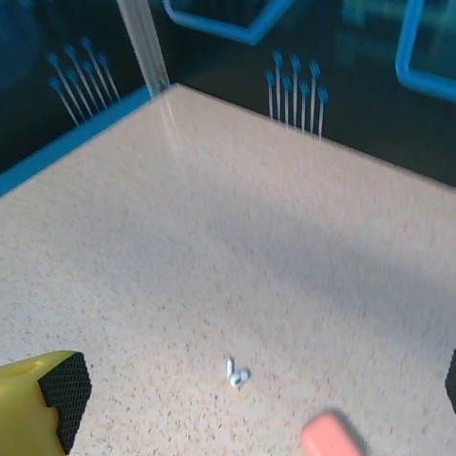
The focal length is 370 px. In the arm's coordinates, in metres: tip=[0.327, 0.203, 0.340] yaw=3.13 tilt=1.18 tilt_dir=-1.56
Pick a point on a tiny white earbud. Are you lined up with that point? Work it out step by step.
Tiny white earbud: pixel (236, 374)
Going straight down, the gripper lands: below the picture
Error right in the picture ≈ -0.050 m
Error up in the picture ≈ 0.117 m
Picture right, in the arm's axes = (cos(yaw), sin(yaw)) = (cos(3.13), sin(3.13)) = (-1.000, 0.012)
Picture up, in the arm's axes = (-sin(yaw), cos(yaw)) = (-0.012, -1.000)
Move = error right * picture right + error up * picture up = -0.050 * (-1.000, 0.012) + 0.117 * (-0.012, -1.000) = (0.049, -0.118) m
Target = tip + move = (0.327, 0.203) + (0.049, -0.118) = (0.376, 0.085) m
Distance to move = sqrt(0.049^2 + (-0.118)^2) = 0.128 m
Lined up (within 0.02 m)? 0.128 >= 0.02, so no
